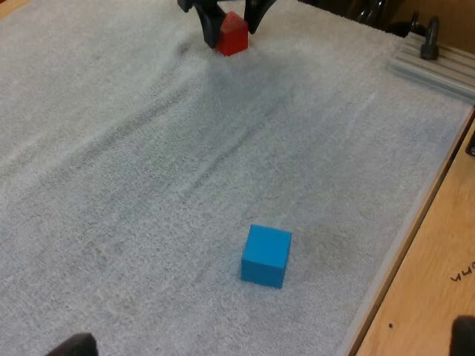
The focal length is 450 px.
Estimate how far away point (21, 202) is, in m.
0.345
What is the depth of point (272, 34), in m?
0.516
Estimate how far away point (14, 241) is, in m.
0.330
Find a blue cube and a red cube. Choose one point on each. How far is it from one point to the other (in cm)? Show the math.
Blue cube: pixel (268, 245), depth ≈ 31.7 cm
Red cube: pixel (233, 38), depth ≈ 48.1 cm
Offset in the image plane ≈ 20.0 cm
Depth offset = 48.1 - 31.7 = 16.4 cm
Total distance = sqrt(offset in the image plane^2 + depth offset^2) = sqrt(20.0^2 + 16.4^2) = 25.9 cm
